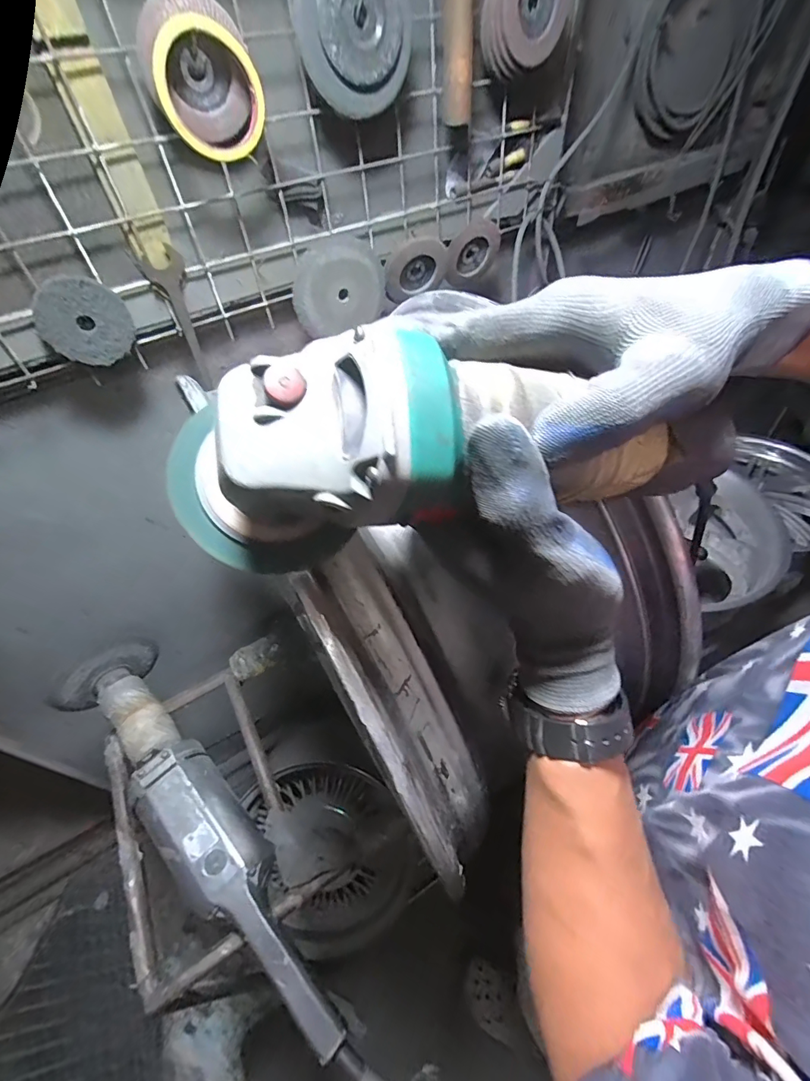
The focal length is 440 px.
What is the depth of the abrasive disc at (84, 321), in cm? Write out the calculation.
Endpoints: (33, 321), (133, 321)
Physical span ≈ 10.8 cm
Span in the image = 133 − 33 = 100 px
Depth = focal length × physical span / span in the image = 440 × 10.8 / 100 = 47.5 cm
